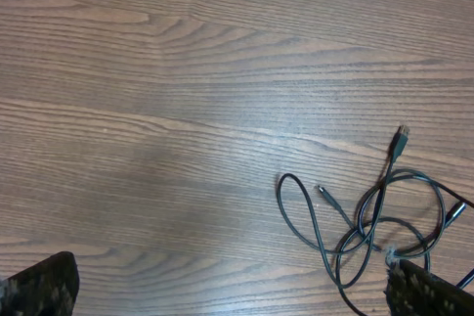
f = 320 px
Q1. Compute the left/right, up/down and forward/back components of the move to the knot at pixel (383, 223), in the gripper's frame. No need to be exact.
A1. 7 inches to the right, 7 inches down, 10 inches forward

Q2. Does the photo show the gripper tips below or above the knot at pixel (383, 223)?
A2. below

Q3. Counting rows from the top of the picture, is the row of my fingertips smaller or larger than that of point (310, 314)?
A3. smaller

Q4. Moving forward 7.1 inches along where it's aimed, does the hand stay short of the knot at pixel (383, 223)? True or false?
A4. true

